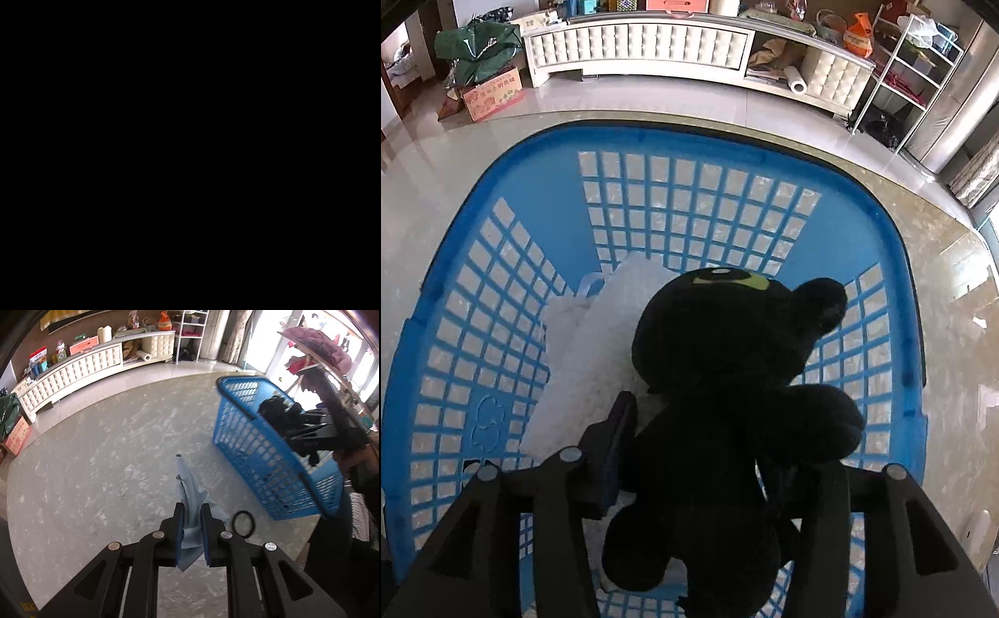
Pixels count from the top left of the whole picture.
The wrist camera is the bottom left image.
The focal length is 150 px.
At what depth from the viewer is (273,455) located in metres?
0.173

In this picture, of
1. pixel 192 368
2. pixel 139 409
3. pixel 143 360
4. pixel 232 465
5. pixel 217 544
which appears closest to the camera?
pixel 217 544

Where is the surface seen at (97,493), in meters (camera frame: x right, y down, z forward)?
(-0.160, 0.043, 0.210)

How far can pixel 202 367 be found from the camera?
54.97 inches

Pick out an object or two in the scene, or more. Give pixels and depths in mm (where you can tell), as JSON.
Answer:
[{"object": "blue basket", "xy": [261, 461], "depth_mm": 200}, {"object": "tabletop", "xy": [83, 476], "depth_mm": 218}, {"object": "pale blue cloth", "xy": [189, 490], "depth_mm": 128}, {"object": "black ring", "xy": [244, 524]}]

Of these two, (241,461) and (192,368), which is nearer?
(241,461)

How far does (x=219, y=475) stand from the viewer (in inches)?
10.37

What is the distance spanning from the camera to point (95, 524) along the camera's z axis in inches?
7.28

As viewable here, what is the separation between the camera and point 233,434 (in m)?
0.226

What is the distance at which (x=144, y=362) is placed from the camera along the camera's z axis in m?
1.157

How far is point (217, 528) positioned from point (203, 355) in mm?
2003

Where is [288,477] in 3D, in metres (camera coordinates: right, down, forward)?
(0.133, 0.012, 0.166)

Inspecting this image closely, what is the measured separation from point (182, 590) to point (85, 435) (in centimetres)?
35.9

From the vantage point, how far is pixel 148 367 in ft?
4.052

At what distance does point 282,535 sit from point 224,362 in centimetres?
213.4

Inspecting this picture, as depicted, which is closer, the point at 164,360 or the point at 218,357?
the point at 164,360

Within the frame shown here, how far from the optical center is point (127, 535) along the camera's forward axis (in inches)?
7.41

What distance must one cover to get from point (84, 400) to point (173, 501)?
1.275 meters
